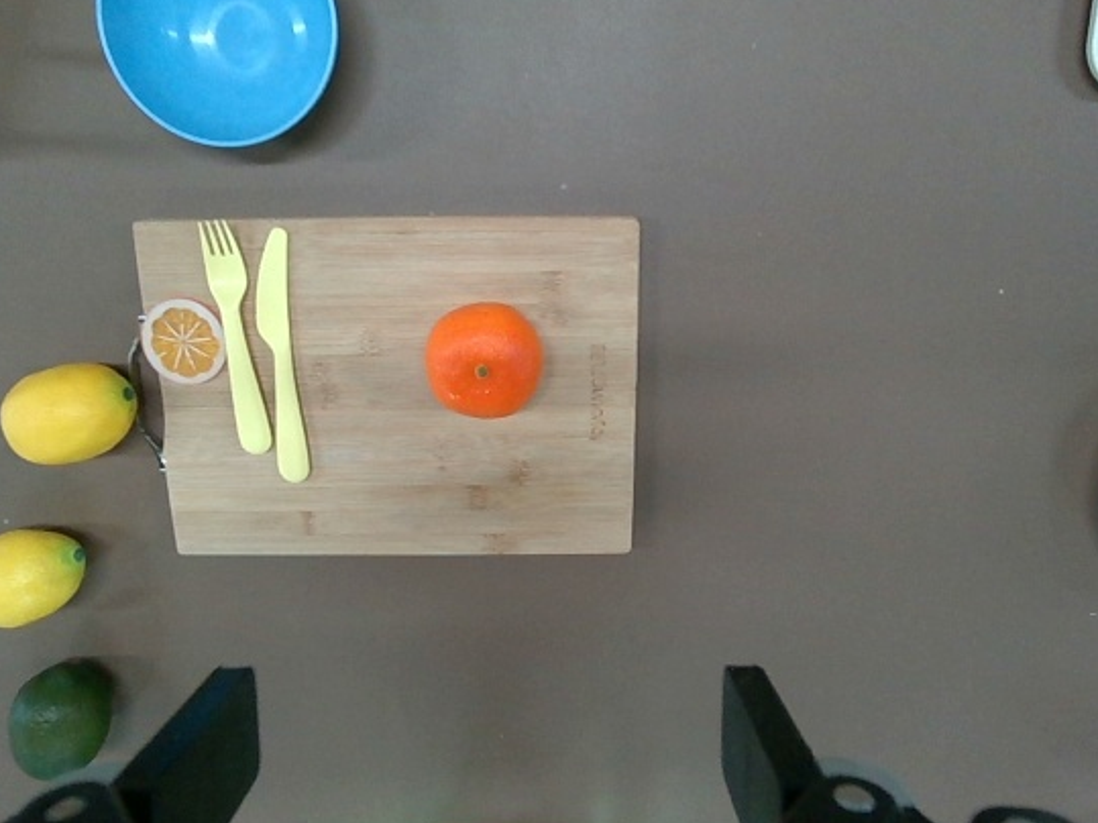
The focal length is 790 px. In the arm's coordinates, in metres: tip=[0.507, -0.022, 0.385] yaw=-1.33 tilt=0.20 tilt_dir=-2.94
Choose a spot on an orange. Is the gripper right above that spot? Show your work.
Orange: pixel (483, 347)
Spot straight below the gripper: (528, 327)
Error right in the picture ≈ -0.026 m
Error up in the picture ≈ -0.006 m
Picture right, in the arm's axes = (cos(yaw), sin(yaw)) = (cos(-1.33), sin(-1.33)) = (0.238, -0.971)
Picture up, in the arm's axes = (-sin(yaw), cos(yaw)) = (0.971, 0.238)
Move = error right × picture right + error up × picture up = -0.026 × (0.238, -0.971) + (-0.006) × (0.971, 0.238) = (-0.012, 0.024) m
New position = tip + move = (0.507, -0.022) + (-0.012, 0.024) = (0.495, 0.002) m
Length of the move = √((-0.012)² + 0.024²) = 0.027 m
Lined up (within 0.02 m)? 0.027 ≥ 0.02, so no
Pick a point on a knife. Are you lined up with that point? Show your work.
Knife: pixel (271, 290)
Spot straight below the gripper: (528, 327)
Error right in the picture ≈ -0.167 m
Error up in the picture ≈ 0.023 m
Picture right, in the arm's axes = (cos(yaw), sin(yaw)) = (cos(-1.33), sin(-1.33)) = (0.238, -0.971)
Picture up, in the arm's axes = (-sin(yaw), cos(yaw)) = (0.971, 0.238)
Move = error right × picture right + error up × picture up = -0.167 × (0.238, -0.971) + 0.023 × (0.971, 0.238) = (-0.017, 0.168) m
New position = tip + move = (0.507, -0.022) + (-0.017, 0.168) = (0.490, 0.146) m
Length of the move = √((-0.017)² + 0.168²) = 0.169 m
Lined up (within 0.02 m)? 0.169 ≥ 0.02, so no
